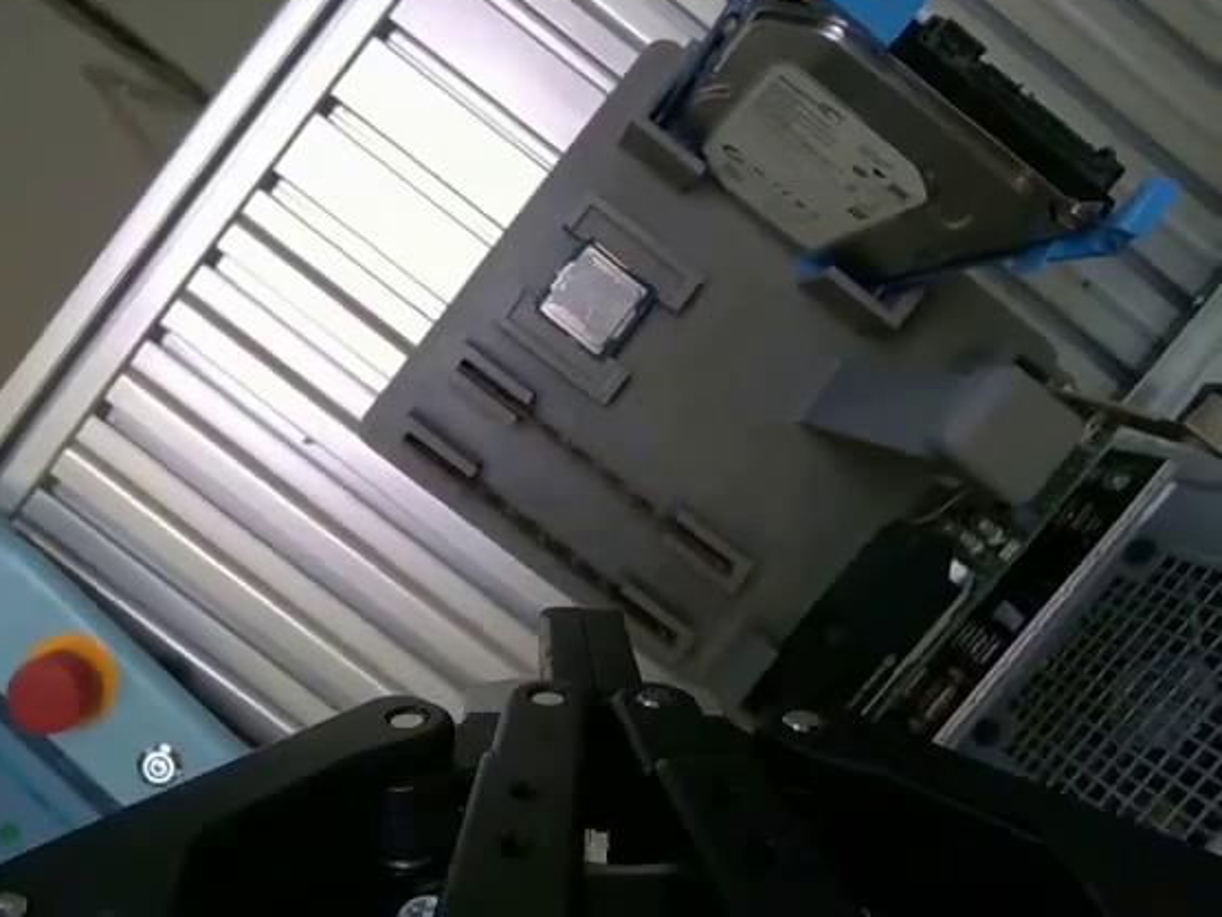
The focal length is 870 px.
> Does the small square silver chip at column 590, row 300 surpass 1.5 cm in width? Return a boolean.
true
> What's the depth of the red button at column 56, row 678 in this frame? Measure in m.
The red button at column 56, row 678 lies at roughly 0.318 m from the camera.
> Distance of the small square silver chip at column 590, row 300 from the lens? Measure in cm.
In this image, the depth of the small square silver chip at column 590, row 300 is roughly 34.4 cm.
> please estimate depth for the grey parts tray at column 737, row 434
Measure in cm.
The camera sees the grey parts tray at column 737, row 434 at a depth of 35.9 cm.
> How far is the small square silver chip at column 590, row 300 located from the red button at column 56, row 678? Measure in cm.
Taking depth into account, the small square silver chip at column 590, row 300 and the red button at column 56, row 678 are 24.6 cm apart.
